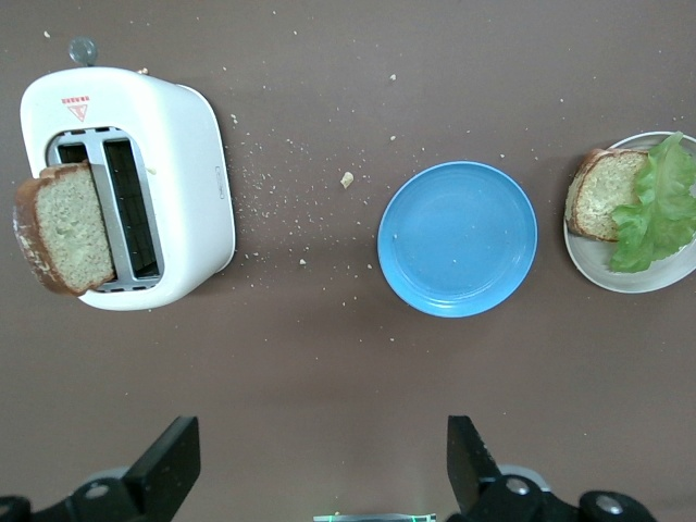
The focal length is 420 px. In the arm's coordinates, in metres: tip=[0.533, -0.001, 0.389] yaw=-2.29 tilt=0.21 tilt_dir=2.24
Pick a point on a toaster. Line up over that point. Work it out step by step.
Toaster: at (146, 131)
Where the gripper would land: (354, 225)
Error right in the image ≈ -0.175 m
Error up in the image ≈ 0.118 m
Image right, in the arm's axes = (cos(yaw), sin(yaw)) = (cos(-2.29), sin(-2.29)) = (-0.659, -0.752)
Image up, in the arm's axes = (-sin(yaw), cos(yaw)) = (0.752, -0.659)
Move = error right · image right + error up · image up = -0.175 · (-0.659, -0.752) + 0.118 · (0.752, -0.659) = (0.204, 0.054) m
Target = tip + move = (0.533, -0.001) + (0.204, 0.054) = (0.737, 0.053) m
Distance to move = √(0.204² + 0.054²) = 0.211 m
Already lined up (within 0.02 m)? 0.211 ≥ 0.02, so no
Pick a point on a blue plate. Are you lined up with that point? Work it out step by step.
Blue plate: at (458, 228)
Where the gripper would land: (354, 225)
Error right in the image ≈ 0.132 m
Error up in the image ≈ -0.005 m
Image right, in the arm's axes = (cos(yaw), sin(yaw)) = (cos(-2.29), sin(-2.29)) = (-0.659, -0.752)
Image up, in the arm's axes = (-sin(yaw), cos(yaw)) = (0.752, -0.659)
Move = error right · image right + error up · image up = 0.132 · (-0.659, -0.752) + (-0.005) · (0.752, -0.659) = (-0.091, -0.096) m
Target = tip + move = (0.533, -0.001) + (-0.091, -0.096) = (0.442, -0.097) m
Distance to move = √((-0.091)² + (-0.096)²) = 0.132 m
Lined up (within 0.02 m)? 0.132 ≥ 0.02, so no
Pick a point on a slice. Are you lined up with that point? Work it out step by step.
Slice: at (59, 222)
Where the gripper would land: (354, 225)
Error right in the image ≈ -0.233 m
Error up in the image ≈ 0.047 m
Image right, in the arm's axes = (cos(yaw), sin(yaw)) = (cos(-2.29), sin(-2.29)) = (-0.659, -0.752)
Image up, in the arm's axes = (-sin(yaw), cos(yaw)) = (0.752, -0.659)
Move = error right · image right + error up · image up = -0.233 · (-0.659, -0.752) + 0.047 · (0.752, -0.659) = (0.189, 0.144) m
Target = tip + move = (0.533, -0.001) + (0.189, 0.144) = (0.722, 0.143) m
Distance to move = √(0.189² + 0.144²) = 0.238 m
Lined up (within 0.02 m)? 0.238 ≥ 0.02, so no
